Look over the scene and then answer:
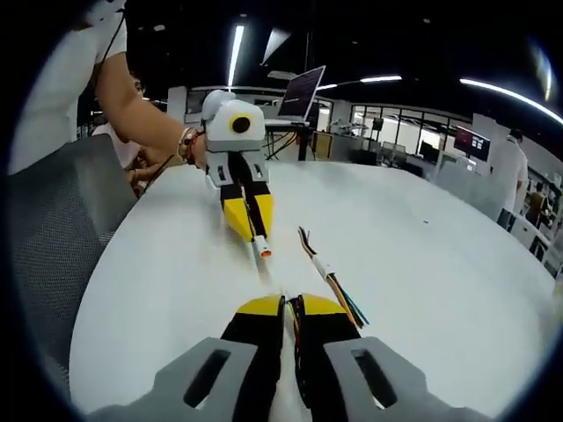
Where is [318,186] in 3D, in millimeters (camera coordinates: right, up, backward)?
(73, 66, -449)

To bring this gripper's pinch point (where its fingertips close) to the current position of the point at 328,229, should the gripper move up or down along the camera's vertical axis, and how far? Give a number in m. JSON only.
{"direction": "up", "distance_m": 0.032}

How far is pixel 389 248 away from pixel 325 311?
0.672ft

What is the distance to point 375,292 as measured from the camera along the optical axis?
170 mm

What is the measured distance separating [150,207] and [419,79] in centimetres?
524.4

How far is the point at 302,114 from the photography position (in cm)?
61.4

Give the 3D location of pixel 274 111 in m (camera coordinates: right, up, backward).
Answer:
(-0.431, 3.292, -5.313)

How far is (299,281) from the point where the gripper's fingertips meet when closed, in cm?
5.5

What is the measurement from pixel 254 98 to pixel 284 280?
6.602 meters

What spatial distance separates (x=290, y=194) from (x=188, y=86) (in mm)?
6797

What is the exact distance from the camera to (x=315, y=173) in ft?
1.833

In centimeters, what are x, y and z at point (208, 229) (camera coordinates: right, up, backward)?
(-11.3, -2.1, -24.6)

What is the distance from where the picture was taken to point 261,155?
24.6 centimetres

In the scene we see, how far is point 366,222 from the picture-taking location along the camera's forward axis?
1.004 ft

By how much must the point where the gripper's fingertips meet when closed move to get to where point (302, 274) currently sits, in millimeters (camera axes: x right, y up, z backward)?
(3, -10, -63)

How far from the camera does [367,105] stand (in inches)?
203.86

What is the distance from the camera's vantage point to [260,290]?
166mm

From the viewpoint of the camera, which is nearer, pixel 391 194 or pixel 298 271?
pixel 298 271

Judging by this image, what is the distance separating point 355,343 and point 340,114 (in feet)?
22.128

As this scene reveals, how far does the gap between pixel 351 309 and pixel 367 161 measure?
4.957m

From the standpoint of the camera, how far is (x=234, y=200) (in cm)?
18.9

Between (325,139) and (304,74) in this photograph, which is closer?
(304,74)

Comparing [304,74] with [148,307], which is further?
[304,74]

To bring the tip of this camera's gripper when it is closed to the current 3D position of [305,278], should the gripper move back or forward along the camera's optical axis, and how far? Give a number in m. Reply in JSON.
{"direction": "forward", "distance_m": 0.058}

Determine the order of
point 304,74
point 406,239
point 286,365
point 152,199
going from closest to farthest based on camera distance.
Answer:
point 286,365
point 406,239
point 152,199
point 304,74

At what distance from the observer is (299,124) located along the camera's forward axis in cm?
59.4

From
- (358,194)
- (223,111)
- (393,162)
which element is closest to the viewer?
(223,111)
